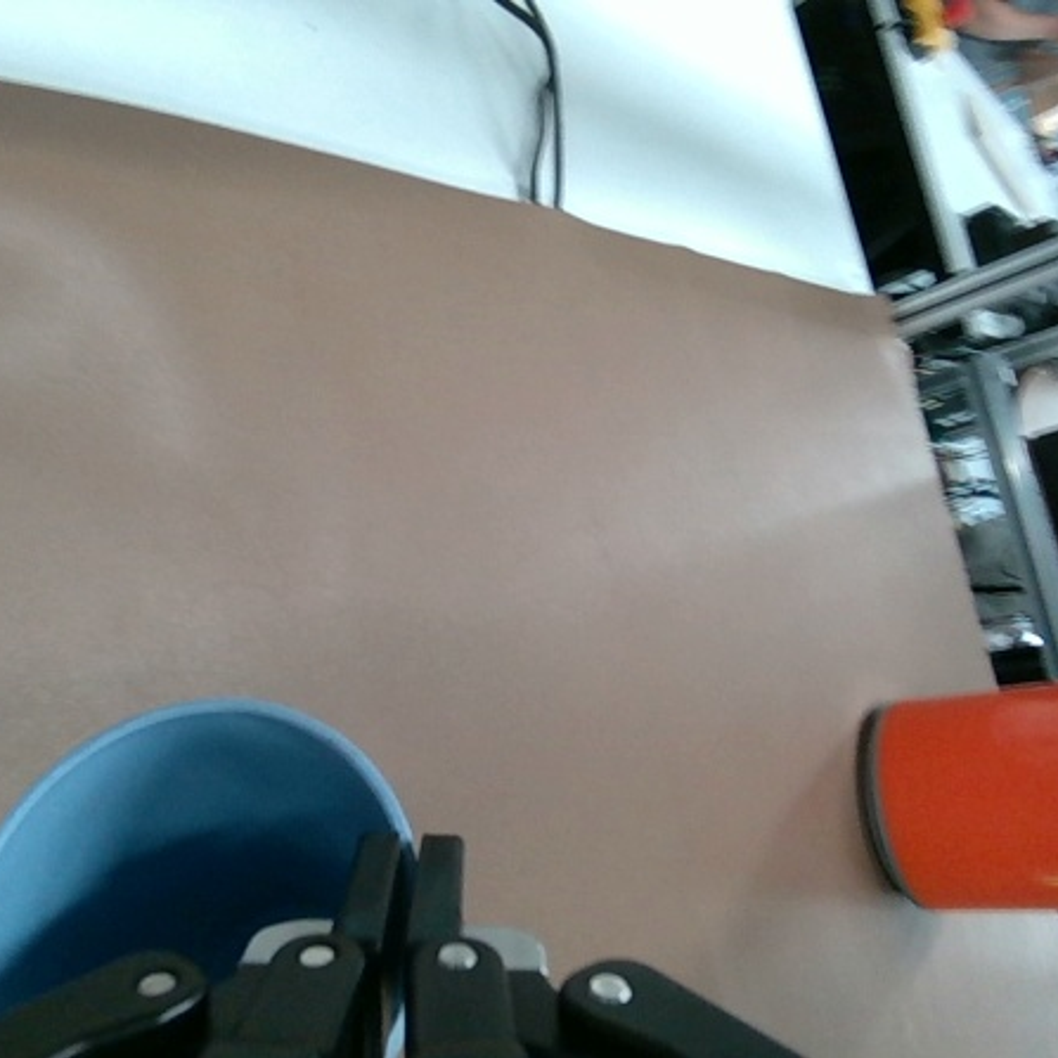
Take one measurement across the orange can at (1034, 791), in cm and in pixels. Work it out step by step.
Actual size ≈ 16.4 cm
Opposite edges: (1024, 686), (1046, 907)
Apparent size = sqrt((1046 - 1024)^2 + (907 - 686)^2) = 222 px
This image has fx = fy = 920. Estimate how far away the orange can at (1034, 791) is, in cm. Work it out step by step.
Depth = focal length * actual size / apparent size = 920 * 16.4 / 222 = 68.0 cm
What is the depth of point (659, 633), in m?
0.59
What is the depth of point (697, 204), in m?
0.81
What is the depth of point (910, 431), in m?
1.07
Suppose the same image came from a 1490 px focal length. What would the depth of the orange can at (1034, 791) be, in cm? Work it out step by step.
Depth = focal length * actual size / apparent size = 1490 * 16.4 / 222 = 110.1 cm
